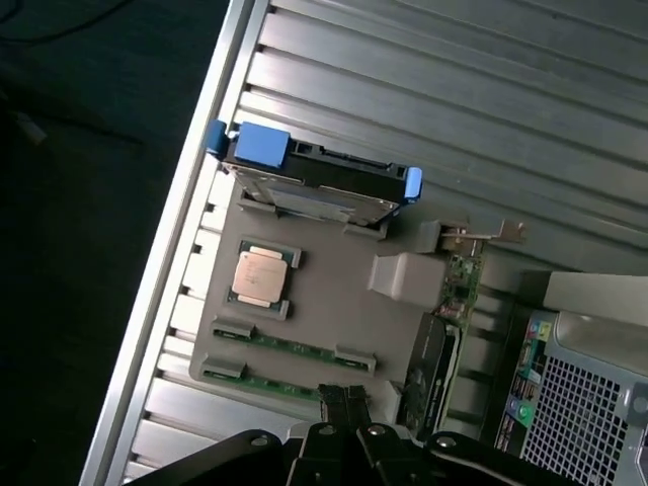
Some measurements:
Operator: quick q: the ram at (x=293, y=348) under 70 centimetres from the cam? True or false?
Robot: true
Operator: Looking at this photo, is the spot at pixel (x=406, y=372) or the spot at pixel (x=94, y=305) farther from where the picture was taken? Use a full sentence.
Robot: Measured from the camera, the farther of the spot at pixel (x=406, y=372) and the spot at pixel (x=94, y=305) is the spot at pixel (x=94, y=305).
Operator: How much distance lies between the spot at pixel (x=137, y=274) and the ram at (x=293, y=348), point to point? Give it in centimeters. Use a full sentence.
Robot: In the real scene, the spot at pixel (x=137, y=274) and the ram at (x=293, y=348) are separated by 100.0 centimetres, point to point.
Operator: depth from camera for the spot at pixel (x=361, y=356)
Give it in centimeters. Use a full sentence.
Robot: The distance from the camera to the spot at pixel (x=361, y=356) is 34.4 centimetres.
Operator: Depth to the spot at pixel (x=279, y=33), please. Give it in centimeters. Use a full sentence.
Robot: The range from the camera to the spot at pixel (x=279, y=33) is 38.2 centimetres.
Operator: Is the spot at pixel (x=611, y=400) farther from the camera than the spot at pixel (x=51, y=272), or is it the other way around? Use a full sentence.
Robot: When the spot at pixel (x=611, y=400) and the spot at pixel (x=51, y=272) are compared by camera distance, the farther is the spot at pixel (x=51, y=272).
